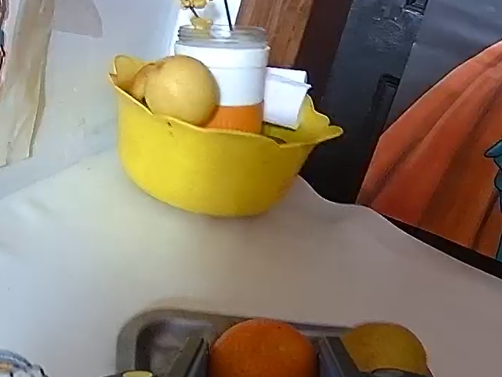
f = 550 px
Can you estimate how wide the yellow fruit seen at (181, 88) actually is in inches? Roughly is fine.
2 inches
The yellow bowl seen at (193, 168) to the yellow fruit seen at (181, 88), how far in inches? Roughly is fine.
3 inches
